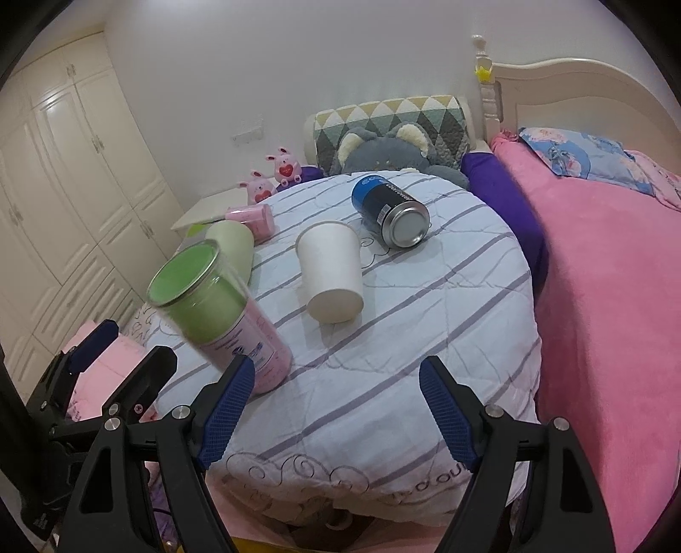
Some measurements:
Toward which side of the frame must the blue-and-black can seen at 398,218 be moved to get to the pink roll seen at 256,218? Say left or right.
left
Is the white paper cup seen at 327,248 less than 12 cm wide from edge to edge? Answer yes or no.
yes
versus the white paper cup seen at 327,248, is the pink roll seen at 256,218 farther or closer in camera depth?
farther
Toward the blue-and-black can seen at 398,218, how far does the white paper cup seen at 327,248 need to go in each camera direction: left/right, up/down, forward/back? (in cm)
right: 7.6, up: 3.9, forward: 2.7
